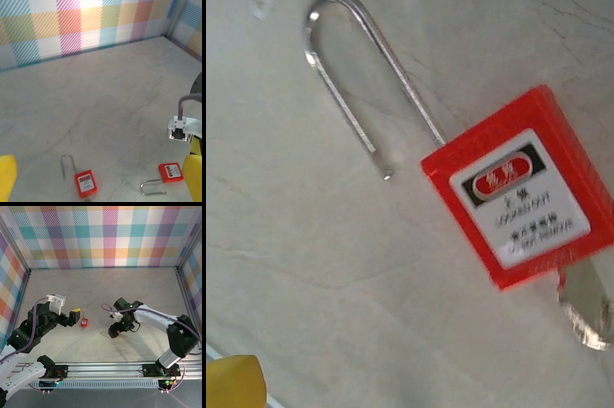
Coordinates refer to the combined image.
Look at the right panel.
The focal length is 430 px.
**After going 50 millimeters forward, am I still short of the red padlock @ (524, 199)?**
no

**How far are the tips of the gripper jaws from the silver key @ (595, 313)? In mm, please. A rough figure will do. Leave out the unit.**
63

**To center the gripper's aim on the red padlock @ (524, 199), which vertical direction in the camera picture?**
up

